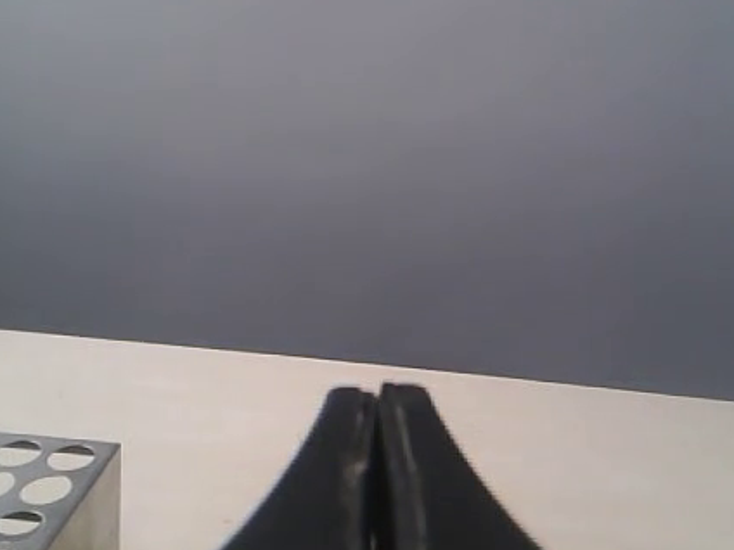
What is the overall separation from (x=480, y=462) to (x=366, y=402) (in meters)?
0.49

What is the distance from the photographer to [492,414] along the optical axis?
63.9 centimetres

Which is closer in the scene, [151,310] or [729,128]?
[729,128]

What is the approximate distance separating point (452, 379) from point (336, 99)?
34.2cm

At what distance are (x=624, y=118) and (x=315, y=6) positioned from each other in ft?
1.08

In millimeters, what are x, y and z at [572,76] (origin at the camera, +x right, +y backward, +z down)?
(205, -838, -198)

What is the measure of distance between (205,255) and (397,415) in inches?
34.76

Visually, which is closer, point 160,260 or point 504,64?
point 504,64

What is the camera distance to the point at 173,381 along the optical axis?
673mm

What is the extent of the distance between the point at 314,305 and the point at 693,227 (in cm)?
41.3

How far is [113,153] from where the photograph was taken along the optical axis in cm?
94.3

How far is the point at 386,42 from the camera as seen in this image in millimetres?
851

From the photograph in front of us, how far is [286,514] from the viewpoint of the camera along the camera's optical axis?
0.276 feet

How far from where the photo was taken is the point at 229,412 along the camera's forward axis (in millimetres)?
630

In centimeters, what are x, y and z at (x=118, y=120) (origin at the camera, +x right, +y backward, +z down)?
(-27.0, -92.7, -16.9)

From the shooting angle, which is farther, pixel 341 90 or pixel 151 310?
pixel 151 310

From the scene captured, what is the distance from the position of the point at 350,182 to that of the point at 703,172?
0.36 meters

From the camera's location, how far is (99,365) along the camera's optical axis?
0.69 m

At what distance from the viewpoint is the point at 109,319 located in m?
1.02

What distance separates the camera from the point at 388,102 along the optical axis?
2.862 feet

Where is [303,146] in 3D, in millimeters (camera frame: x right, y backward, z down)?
(-67, -902, -138)
